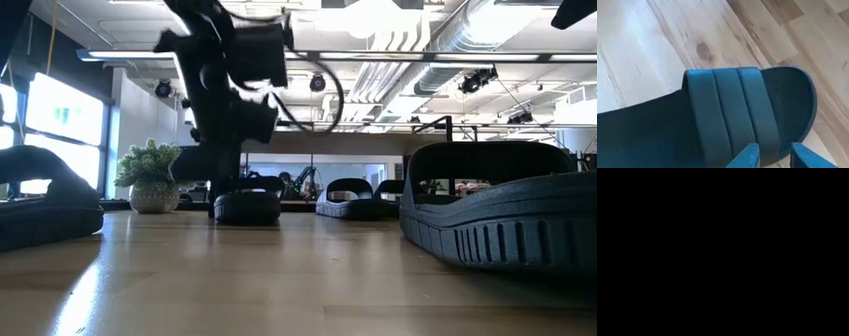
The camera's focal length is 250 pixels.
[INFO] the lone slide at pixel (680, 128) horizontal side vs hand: Left.
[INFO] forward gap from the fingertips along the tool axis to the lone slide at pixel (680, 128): 133 millimeters.
